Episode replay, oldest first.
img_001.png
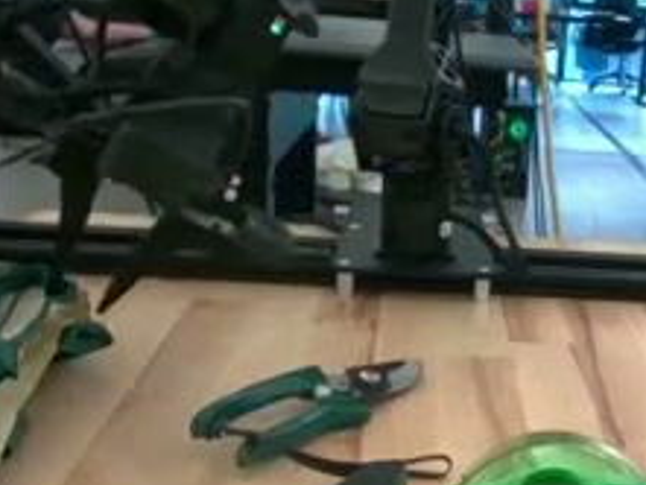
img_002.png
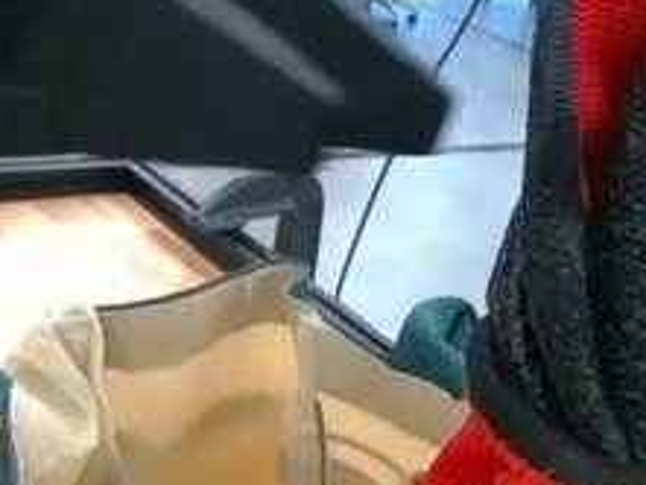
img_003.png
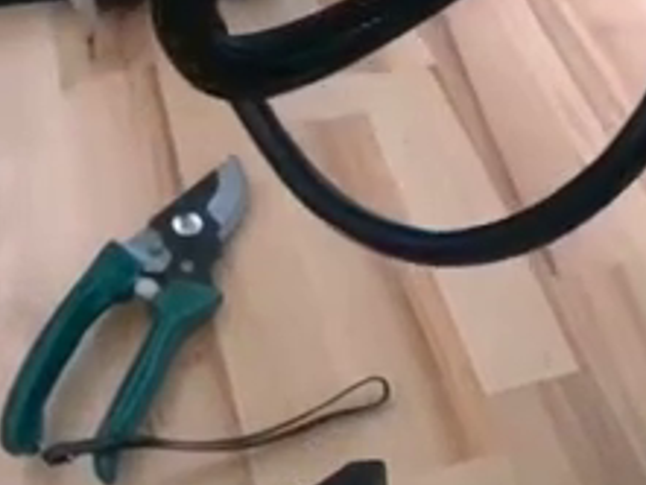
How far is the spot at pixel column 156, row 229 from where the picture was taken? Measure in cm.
42.1 cm.
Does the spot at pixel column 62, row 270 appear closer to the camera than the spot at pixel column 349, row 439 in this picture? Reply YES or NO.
NO.
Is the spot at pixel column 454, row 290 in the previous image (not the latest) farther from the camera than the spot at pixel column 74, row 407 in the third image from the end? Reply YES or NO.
YES.
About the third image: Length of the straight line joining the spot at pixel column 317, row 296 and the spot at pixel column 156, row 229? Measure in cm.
7.3 cm.
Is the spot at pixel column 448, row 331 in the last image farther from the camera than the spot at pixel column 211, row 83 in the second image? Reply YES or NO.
YES.
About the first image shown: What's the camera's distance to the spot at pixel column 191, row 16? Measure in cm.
51.9 cm.
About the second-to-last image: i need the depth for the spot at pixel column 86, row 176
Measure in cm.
65.7 cm.
